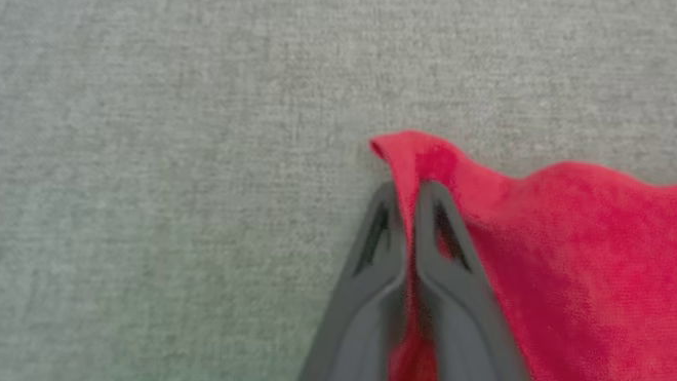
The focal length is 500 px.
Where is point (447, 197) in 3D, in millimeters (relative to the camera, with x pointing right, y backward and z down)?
(21, -95, 1)

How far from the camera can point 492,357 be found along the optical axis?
0.212ft

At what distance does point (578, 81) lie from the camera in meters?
0.112

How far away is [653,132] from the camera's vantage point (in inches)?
4.17

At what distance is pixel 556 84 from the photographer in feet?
0.366

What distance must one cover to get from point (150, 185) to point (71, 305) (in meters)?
0.026

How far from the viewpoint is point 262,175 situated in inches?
4.12

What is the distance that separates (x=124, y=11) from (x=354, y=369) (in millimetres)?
101

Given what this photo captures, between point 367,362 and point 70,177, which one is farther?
point 70,177

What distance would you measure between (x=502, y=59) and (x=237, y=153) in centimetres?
6.5

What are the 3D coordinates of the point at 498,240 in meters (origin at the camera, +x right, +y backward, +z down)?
(0.031, -0.096, 0.010)

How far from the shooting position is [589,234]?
9.3cm

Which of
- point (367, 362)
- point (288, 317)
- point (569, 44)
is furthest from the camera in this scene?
point (569, 44)

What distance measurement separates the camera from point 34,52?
0.390 feet

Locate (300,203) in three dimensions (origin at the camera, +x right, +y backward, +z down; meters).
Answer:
(-0.007, -0.102, 0.003)

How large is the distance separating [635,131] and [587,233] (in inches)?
1.25

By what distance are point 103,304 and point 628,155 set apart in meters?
0.110

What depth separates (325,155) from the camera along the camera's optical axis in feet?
0.348

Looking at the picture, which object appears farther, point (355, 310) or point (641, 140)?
point (641, 140)

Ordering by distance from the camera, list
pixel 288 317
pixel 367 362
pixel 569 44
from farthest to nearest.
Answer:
pixel 569 44, pixel 288 317, pixel 367 362

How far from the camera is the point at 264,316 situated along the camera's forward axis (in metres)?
0.095

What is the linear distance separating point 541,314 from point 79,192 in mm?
93
